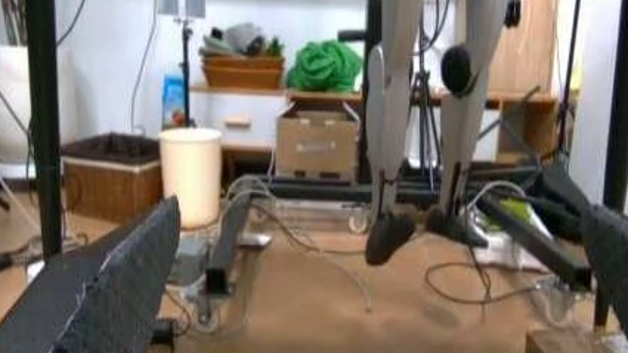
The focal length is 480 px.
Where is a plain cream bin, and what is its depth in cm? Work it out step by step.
Position in the image: (189, 148)
Edge pixels: (163, 178), (220, 178)
Size in pixels = 220 - 163 = 57 px
Real size: about 21.6 cm
Depth = focal length * real size / size in pixels = 480 * 21.6 / 57 = 181.9 cm
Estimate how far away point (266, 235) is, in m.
1.850
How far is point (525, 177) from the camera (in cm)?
200.1
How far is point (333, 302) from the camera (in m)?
1.425
